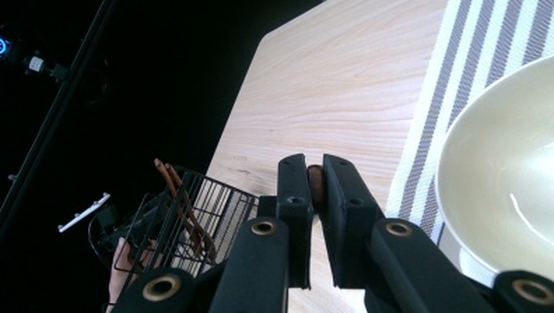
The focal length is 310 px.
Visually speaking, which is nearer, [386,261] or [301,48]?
[386,261]

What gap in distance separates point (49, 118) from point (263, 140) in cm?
82.2

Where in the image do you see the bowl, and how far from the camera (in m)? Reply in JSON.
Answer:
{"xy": [518, 171], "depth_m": 0.190}

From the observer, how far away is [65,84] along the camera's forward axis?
0.982 metres

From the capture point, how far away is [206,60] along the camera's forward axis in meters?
1.220

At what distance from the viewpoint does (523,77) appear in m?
0.167

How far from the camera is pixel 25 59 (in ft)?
3.143

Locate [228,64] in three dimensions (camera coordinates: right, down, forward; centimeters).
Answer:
(-19.9, -37.9, 126.0)

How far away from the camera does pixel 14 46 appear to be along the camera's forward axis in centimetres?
94.4

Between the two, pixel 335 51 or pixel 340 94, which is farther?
pixel 335 51

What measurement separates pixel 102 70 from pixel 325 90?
3.069 ft

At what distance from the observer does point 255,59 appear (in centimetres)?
74.0

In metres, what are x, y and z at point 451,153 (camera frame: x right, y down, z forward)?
(0.107, -0.002, 0.184)

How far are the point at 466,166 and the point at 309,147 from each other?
0.247 m

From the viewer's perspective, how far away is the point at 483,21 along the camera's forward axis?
0.276m

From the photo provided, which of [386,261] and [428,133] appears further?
[428,133]

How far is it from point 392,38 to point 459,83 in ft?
0.416

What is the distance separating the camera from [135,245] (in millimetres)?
501

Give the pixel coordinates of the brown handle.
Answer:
(315, 189)
